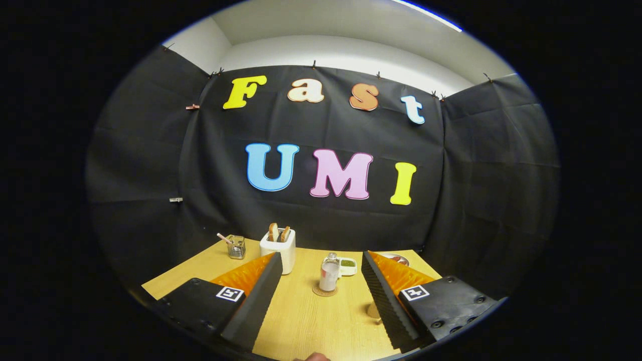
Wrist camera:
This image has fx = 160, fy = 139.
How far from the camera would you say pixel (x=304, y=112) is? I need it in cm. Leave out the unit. 89.3
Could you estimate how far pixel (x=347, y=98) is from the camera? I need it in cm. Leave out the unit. 91.1
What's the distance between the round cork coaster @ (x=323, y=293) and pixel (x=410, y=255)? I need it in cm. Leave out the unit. 57.6
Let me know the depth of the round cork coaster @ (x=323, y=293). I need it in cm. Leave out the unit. 46.3
